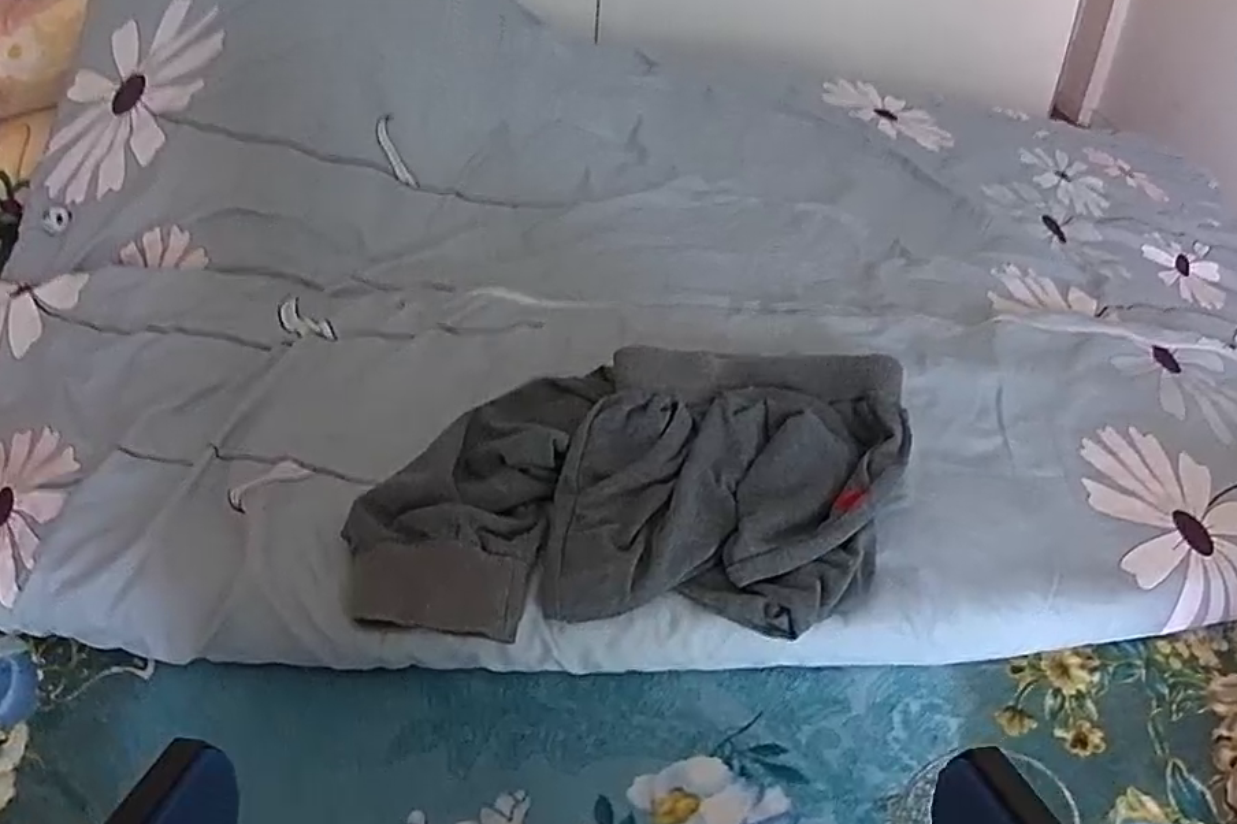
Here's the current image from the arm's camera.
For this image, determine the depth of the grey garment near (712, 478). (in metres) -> roughly 0.531 metres
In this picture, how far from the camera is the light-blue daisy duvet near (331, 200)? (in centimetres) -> roughly 77.9 centimetres
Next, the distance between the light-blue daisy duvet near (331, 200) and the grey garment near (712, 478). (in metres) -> roughly 0.497 metres
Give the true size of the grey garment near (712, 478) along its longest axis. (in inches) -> roughly 13.8 inches
